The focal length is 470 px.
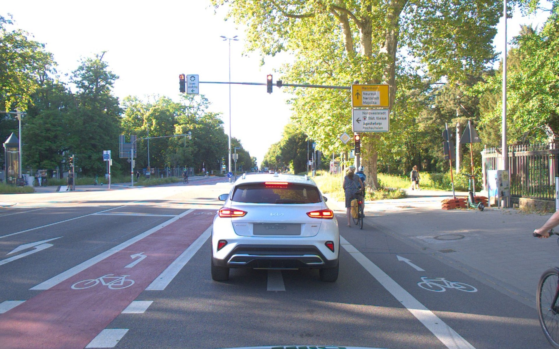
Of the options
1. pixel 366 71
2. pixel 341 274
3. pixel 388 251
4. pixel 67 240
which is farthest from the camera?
pixel 366 71

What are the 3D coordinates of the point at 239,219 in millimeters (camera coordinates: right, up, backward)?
(-580, -594, -6104)

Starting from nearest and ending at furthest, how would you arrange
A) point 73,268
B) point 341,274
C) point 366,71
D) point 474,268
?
point 341,274
point 73,268
point 474,268
point 366,71

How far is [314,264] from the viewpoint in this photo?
608 cm

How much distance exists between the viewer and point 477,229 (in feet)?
38.3

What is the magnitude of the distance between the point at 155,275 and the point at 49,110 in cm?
6310

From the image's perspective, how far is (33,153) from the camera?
57454 millimetres

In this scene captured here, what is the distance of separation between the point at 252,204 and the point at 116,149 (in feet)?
208

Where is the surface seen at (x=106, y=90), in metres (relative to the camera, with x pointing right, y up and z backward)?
(-25.32, 11.06, -66.97)

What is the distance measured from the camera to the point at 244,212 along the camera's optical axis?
6.19 m

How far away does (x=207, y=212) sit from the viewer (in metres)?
17.5

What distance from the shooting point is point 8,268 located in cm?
740

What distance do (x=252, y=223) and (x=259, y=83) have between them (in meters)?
17.1

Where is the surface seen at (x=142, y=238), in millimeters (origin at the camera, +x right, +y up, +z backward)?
(-3280, -1466, -10889)

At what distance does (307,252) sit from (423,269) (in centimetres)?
266

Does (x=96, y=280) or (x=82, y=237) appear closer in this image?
(x=96, y=280)

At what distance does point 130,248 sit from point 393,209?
1164 centimetres

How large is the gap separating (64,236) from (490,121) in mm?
15561

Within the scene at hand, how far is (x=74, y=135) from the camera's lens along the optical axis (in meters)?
65.5

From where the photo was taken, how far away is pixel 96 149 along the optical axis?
65100mm

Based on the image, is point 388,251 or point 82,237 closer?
point 388,251

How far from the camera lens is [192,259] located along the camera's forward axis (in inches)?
325

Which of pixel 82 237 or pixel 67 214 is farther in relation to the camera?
pixel 67 214
